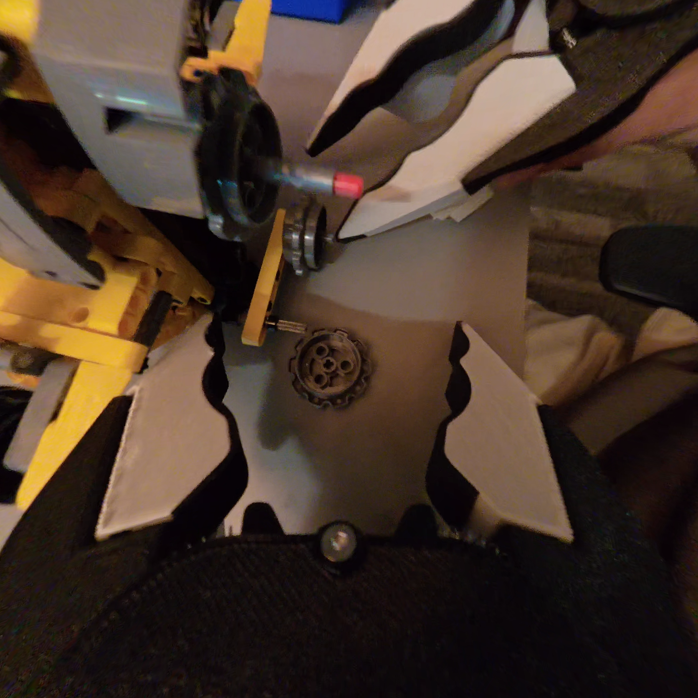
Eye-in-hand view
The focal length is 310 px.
How much distance separates the camera from the surface at [162, 364] in centimetres? Round it. Tell me briefly. Answer: 10 cm from the camera.
The surface at [538, 44]: more than 20 cm from the lens or not? True or false? Answer: false
What's the depth to the surface at [300, 248] in centimetres? Round it. Tell me briefly. Answer: Roughly 14 cm from the viewpoint.
What depth does the camera see the surface at [485, 276] at in centimetres? Round it. Tell me briefly. Answer: Roughly 17 cm.
Can you tell if the surface at [487, 23] is closer to the camera than the surface at [304, 111]? True or false? Answer: true
Where along the depth axis is the surface at [303, 620], counting from the camera in centimetres? Round it. Tell me briefly. Answer: About 4 cm from the camera.
Determine the distance from the surface at [162, 364] to the surface at [485, 276]. (in centimetres) Round it. Answer in a sentence. Answer: It comes to 16 cm.
